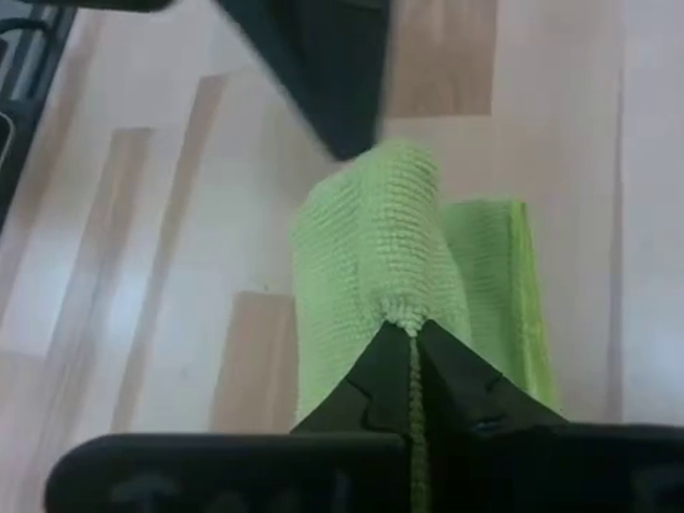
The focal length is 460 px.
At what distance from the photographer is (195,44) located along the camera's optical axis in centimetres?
22.6

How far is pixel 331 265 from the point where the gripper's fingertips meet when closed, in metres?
0.028

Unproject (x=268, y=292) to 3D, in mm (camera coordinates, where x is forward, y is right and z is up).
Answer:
(175, -27, -14)

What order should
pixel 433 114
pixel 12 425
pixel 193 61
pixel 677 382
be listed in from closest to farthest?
pixel 677 382
pixel 433 114
pixel 12 425
pixel 193 61

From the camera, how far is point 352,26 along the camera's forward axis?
101 mm

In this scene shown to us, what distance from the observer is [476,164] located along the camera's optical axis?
163 millimetres

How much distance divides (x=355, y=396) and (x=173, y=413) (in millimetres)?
129

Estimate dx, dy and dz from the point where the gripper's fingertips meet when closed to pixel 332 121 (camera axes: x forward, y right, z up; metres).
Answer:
(0.005, -0.016, 0.052)

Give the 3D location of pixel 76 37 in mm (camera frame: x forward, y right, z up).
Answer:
(257, -146, 120)

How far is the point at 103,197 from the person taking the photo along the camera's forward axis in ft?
0.710

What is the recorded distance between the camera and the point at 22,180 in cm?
23.8

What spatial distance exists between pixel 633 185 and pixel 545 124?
0.036m

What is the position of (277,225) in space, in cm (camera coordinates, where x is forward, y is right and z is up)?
(18.2, -2.5, 1.2)

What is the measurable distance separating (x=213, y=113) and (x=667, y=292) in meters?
0.188

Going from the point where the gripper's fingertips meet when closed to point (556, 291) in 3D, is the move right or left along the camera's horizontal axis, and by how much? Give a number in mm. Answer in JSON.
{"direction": "right", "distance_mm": 53}

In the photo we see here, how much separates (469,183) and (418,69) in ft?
0.178

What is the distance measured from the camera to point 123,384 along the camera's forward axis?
18.4 centimetres

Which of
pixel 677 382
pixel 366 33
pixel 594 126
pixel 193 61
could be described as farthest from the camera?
pixel 193 61

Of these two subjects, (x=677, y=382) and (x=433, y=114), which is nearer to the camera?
(x=677, y=382)

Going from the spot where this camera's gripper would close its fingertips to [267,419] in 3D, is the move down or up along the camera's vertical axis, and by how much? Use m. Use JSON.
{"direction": "down", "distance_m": 0.038}

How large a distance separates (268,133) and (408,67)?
0.063 m

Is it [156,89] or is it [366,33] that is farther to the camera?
[156,89]

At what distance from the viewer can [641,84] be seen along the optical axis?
0.152 m

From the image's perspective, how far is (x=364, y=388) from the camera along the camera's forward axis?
71mm

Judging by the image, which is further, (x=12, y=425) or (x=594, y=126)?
(x=12, y=425)

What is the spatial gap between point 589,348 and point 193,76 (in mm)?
202

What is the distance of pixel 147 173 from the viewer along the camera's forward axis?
212 millimetres
